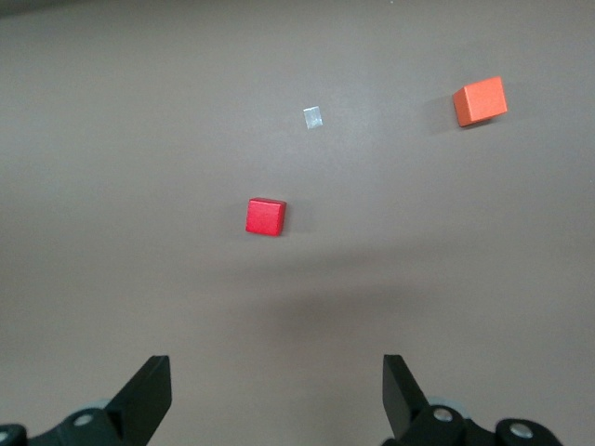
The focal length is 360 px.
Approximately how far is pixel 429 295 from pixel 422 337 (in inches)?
2.80

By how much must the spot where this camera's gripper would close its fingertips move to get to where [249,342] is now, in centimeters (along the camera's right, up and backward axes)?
(-7.5, -13.1, -43.9)

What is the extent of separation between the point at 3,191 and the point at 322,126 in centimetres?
55.5

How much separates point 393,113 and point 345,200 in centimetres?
14.8

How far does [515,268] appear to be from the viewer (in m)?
0.547

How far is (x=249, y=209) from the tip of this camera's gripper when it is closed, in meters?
0.385

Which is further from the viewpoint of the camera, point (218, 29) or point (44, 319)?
point (44, 319)

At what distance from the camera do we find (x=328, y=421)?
1.989 feet

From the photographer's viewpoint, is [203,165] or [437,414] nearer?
[437,414]

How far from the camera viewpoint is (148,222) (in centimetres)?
59.5

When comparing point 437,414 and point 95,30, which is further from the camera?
point 95,30

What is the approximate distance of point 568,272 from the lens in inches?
21.29

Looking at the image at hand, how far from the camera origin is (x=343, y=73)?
1.765 feet

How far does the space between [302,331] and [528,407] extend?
380 millimetres

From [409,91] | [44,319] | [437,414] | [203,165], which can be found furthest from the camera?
[44,319]

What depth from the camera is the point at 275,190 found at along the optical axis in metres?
0.569

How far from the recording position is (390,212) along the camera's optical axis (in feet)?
1.823

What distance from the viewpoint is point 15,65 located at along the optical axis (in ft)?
1.915

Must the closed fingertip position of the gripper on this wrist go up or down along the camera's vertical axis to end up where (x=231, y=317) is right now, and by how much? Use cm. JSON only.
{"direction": "down", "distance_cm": 8.8}

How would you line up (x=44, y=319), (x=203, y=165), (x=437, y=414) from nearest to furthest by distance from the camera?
(x=437, y=414) < (x=203, y=165) < (x=44, y=319)

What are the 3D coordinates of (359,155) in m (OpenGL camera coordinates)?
(0.090, 0.109, -0.550)

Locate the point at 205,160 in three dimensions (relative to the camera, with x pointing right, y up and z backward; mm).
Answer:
(-151, 107, -574)

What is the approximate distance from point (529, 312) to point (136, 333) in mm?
645

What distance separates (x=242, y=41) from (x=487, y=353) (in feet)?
2.031

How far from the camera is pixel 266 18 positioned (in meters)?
0.539

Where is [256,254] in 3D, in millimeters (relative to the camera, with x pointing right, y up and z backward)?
(-72, -44, -584)

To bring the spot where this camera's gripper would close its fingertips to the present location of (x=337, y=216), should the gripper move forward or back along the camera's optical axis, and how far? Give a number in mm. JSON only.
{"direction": "forward", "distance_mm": 400}
